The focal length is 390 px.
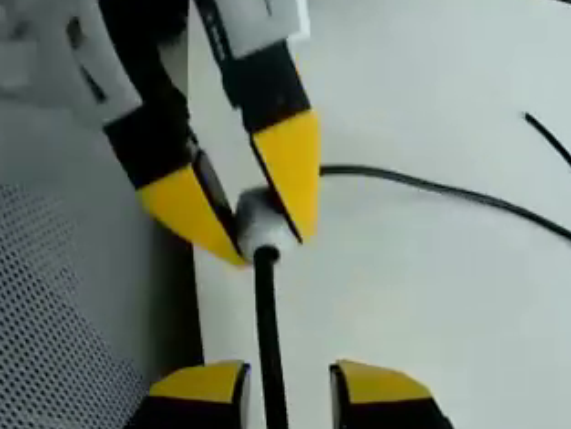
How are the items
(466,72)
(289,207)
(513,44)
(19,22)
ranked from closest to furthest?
(19,22)
(289,207)
(466,72)
(513,44)

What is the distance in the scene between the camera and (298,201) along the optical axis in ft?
0.414

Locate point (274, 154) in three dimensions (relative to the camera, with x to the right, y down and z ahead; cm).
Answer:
(-0.3, -1.8, 11.7)

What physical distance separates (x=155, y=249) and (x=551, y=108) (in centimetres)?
41.6

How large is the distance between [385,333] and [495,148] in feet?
0.648

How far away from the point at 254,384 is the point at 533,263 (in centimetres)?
20.8

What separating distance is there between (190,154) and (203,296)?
0.404 feet

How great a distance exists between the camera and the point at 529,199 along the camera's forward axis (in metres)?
0.269

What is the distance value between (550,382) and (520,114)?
0.263 meters

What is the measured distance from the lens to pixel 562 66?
401mm

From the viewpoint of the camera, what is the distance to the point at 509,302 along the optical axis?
22.1cm

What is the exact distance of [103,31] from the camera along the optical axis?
0.287 feet

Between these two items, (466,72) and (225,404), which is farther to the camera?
(466,72)

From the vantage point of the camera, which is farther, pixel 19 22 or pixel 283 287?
pixel 283 287

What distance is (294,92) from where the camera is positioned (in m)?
0.109

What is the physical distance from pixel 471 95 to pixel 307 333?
0.924 feet

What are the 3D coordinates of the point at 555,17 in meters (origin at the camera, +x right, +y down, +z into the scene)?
(0.491, -0.353, 0.505)

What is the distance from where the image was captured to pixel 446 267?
9.27 inches

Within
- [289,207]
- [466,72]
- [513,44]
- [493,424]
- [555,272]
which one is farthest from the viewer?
[513,44]

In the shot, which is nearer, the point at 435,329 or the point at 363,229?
the point at 435,329

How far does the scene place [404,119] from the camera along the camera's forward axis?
310mm

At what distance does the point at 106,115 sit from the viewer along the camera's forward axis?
0.337ft

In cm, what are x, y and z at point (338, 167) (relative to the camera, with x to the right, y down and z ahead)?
(3.8, -3.4, 27.5)
